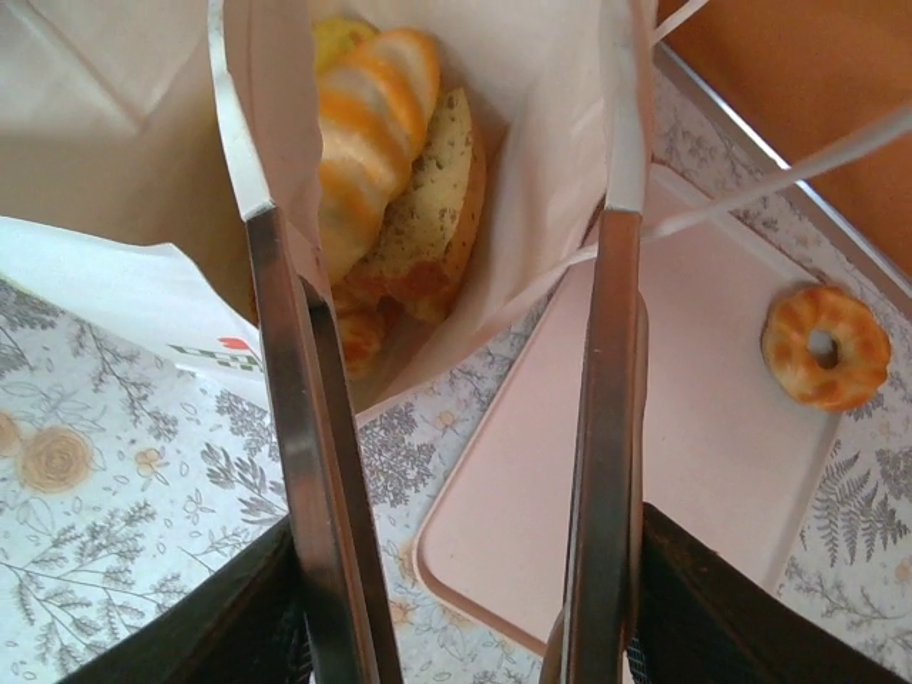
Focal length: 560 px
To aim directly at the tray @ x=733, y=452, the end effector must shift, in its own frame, down.
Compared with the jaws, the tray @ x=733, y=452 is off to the right.
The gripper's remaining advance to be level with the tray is 29 centimetres.
